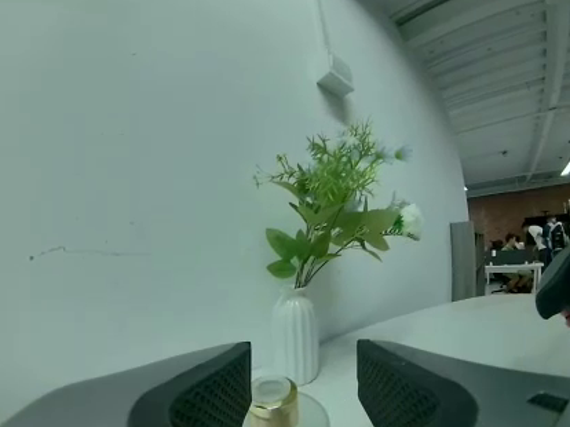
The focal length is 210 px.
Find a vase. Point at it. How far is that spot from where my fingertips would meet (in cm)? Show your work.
Where the fingertips would meet: pixel (321, 339), depth ≈ 11.0 cm
Vase: pixel (295, 324), depth ≈ 24.4 cm
Forward = object depth − fingertip depth = 24.4 − 11.0 = 13.4 cm
Right of the fingertips ≈ -2.2 cm
Down from the fingertips ≈ 4.5 cm
Straight-line distance = √(forward² + right² + down²) = √(13.4² + (-2.2)² + 4.5²) = 14.3 cm
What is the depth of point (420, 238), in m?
0.75
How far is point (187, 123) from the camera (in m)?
0.24
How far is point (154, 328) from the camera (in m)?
0.21
